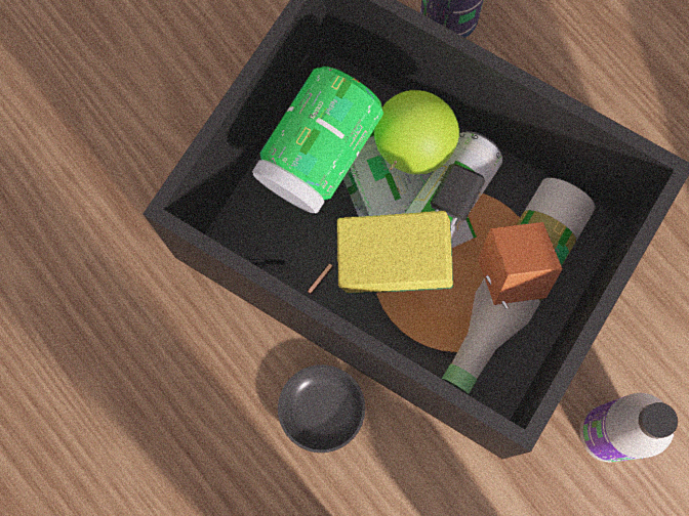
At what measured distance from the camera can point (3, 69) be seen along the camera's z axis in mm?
1124

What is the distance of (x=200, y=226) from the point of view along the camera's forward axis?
1044 millimetres

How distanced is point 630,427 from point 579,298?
0.204 metres

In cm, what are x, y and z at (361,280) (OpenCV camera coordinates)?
(1.5, 2.0, 92.0)

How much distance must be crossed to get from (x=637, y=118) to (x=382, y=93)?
0.916 feet

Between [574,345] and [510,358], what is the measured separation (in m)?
0.170

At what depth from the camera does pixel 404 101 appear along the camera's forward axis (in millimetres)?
956

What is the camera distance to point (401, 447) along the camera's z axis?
102.3 cm

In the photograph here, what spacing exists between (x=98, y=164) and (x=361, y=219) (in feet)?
1.098

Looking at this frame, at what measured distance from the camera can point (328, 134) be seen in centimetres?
91.5

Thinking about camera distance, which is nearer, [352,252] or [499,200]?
[352,252]

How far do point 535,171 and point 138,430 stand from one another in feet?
1.639

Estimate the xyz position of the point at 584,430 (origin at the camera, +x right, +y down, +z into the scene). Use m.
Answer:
(0.239, 0.172, 1.002)

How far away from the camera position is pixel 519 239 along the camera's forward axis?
930 millimetres

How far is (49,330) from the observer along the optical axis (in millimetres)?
1054

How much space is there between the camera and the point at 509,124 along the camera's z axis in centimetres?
102.5

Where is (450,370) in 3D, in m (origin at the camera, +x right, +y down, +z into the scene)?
(0.103, 0.109, 0.981)

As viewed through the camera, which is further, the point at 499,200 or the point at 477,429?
the point at 499,200

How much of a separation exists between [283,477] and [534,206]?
37.3 cm

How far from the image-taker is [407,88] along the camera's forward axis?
1091 mm
